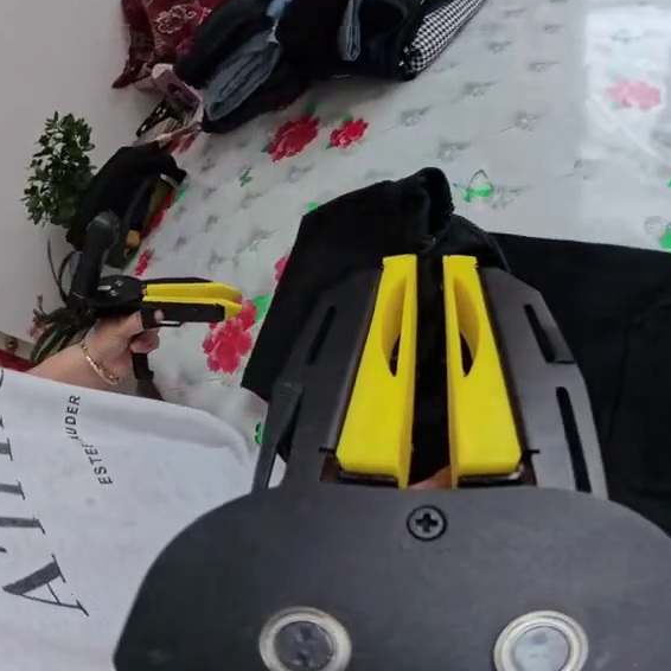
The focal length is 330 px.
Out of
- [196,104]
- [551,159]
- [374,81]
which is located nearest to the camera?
[551,159]

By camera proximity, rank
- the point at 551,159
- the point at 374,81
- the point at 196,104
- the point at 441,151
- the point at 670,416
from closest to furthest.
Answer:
the point at 670,416
the point at 551,159
the point at 441,151
the point at 374,81
the point at 196,104

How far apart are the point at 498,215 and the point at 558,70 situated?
0.340 metres

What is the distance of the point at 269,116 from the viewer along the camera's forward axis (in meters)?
0.832

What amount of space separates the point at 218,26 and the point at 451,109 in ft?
2.348

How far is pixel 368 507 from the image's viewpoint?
5.6cm

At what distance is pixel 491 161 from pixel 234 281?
1.716 ft

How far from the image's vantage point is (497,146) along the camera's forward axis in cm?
40.5

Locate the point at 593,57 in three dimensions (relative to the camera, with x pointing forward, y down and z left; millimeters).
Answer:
(324, -483, -441)

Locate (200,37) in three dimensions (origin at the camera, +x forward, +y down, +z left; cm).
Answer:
(68.6, -80.7, 45.4)

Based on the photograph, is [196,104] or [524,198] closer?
[524,198]

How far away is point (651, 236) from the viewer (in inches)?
10.22

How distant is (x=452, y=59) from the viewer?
1.664 ft

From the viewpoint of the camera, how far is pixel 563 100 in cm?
35.1

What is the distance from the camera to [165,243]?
0.928 metres

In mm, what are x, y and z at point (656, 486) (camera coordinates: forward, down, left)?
(207, 169, -286)

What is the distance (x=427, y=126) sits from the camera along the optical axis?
0.494 meters

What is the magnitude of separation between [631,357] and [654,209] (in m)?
0.202

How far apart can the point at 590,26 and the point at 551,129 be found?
0.351 metres

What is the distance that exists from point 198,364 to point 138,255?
2.081 ft

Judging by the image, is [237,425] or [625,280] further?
[237,425]

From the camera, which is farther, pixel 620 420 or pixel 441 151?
pixel 441 151

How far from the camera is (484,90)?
443mm
